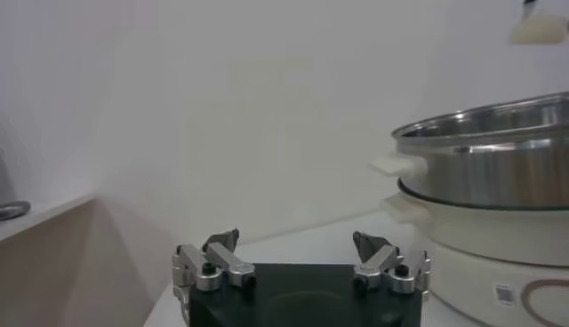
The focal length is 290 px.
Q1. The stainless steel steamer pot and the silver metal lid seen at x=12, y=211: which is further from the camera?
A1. The silver metal lid

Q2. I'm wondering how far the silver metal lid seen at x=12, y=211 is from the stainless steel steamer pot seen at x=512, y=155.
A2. 0.763 m

